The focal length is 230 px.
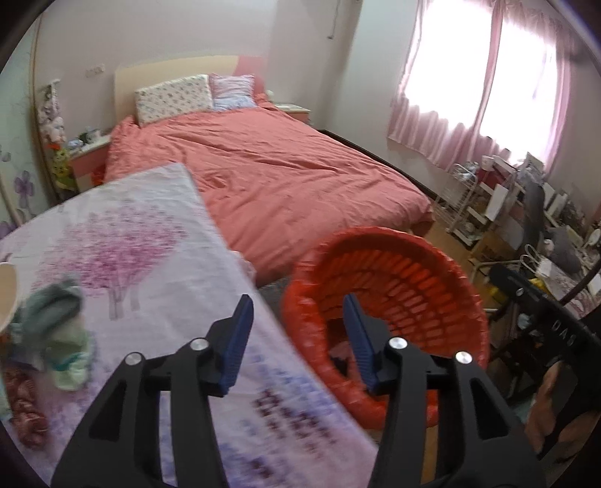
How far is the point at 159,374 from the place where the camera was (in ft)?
0.193

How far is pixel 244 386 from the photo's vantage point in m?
0.147

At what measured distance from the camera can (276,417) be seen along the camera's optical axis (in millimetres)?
133

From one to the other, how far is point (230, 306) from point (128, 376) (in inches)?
5.71

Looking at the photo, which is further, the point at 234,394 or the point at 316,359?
the point at 316,359

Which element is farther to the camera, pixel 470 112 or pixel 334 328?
pixel 470 112

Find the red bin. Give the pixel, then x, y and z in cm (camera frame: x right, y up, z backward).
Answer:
(387, 300), at (16.2, -10.1, -39.6)

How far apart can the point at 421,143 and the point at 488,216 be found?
1.079m

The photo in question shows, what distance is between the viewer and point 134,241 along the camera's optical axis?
9.12 inches

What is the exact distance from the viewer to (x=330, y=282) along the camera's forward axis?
0.356 meters

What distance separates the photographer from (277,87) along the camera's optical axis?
215.1cm

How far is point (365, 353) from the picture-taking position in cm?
7.9

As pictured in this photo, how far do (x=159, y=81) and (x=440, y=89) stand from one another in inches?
100.62

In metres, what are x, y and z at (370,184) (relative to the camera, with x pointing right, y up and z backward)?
(0.317, 0.274, -0.970)

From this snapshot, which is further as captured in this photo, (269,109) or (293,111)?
(293,111)

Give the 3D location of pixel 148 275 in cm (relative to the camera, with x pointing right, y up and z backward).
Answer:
(-15.7, -3.1, -20.3)

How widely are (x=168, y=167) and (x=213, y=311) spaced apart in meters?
0.323

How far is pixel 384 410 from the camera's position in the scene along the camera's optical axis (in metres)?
0.151
